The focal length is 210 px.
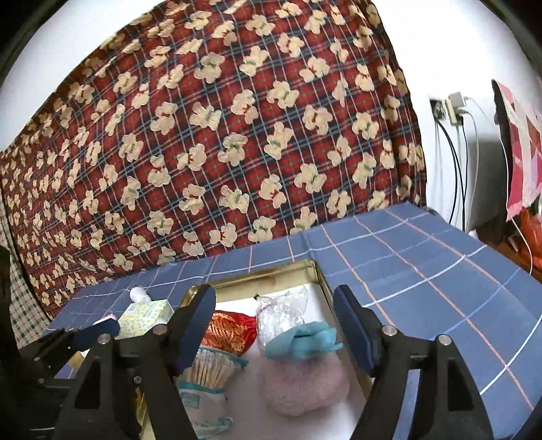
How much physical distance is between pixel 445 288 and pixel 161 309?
40.2 centimetres

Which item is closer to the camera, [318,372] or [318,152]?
[318,372]

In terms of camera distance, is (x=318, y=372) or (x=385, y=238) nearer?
(x=318, y=372)

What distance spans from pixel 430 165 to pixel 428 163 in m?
0.012

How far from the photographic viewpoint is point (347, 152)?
1.478ft

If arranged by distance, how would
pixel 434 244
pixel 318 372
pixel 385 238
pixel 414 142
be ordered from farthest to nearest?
pixel 414 142, pixel 385 238, pixel 434 244, pixel 318 372

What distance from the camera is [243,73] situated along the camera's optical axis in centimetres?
36.5

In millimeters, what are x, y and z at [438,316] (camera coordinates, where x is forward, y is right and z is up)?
(176, 198, -100)

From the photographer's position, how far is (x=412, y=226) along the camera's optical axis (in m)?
0.374

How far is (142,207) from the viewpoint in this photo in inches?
17.47

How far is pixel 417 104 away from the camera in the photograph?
1.358 feet

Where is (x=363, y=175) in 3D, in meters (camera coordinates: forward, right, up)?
(0.475, 0.227, 0.146)

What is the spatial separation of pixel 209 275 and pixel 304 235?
9.22 inches

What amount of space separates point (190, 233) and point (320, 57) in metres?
0.549

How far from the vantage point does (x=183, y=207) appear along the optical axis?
0.464 metres

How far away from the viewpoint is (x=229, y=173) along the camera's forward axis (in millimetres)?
454

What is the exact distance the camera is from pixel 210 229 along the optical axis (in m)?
0.503

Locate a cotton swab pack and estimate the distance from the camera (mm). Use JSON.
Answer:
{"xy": [210, 371], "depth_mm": 153}
